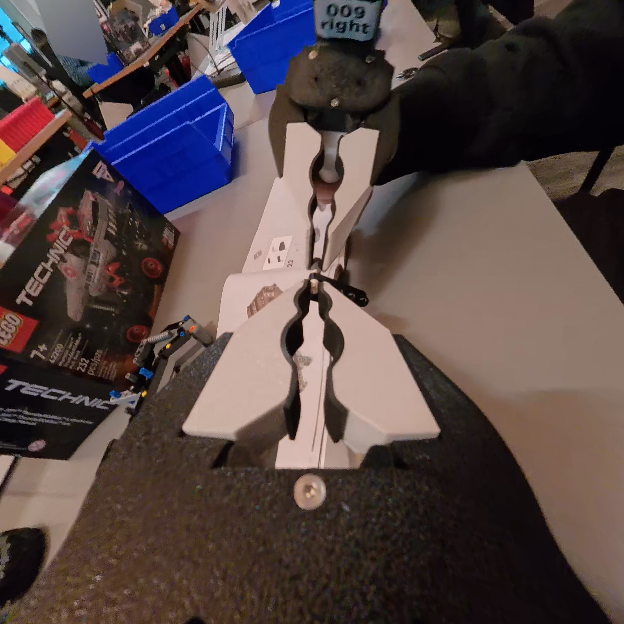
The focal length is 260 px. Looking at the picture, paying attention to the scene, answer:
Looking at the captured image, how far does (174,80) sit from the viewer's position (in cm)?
312.9

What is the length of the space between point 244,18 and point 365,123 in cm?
111.0

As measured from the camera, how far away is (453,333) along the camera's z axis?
0.198 m

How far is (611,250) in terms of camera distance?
236 mm

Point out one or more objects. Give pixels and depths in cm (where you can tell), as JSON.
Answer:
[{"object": "open instruction booklet", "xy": [266, 280], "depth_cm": 26.3}, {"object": "short black beam", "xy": [353, 294]}]

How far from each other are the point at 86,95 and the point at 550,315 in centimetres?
379.5

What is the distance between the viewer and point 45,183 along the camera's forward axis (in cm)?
30.7

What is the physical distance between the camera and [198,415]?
0.223ft

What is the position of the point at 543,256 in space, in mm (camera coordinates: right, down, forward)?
(179, -43, 202)

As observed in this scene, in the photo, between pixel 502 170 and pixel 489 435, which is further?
pixel 502 170

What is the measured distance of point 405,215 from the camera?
0.895ft

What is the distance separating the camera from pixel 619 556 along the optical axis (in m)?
0.122

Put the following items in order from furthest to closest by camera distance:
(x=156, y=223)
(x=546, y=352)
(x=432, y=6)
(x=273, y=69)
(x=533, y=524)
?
1. (x=432, y=6)
2. (x=273, y=69)
3. (x=156, y=223)
4. (x=546, y=352)
5. (x=533, y=524)

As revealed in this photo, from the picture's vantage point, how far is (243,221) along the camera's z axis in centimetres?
37.7

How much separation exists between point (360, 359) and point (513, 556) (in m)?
0.052

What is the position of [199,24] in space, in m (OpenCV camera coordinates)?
(-1.457, -3.709, 3.378)

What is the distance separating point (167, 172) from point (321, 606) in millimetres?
519

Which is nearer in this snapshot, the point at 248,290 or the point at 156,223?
the point at 248,290
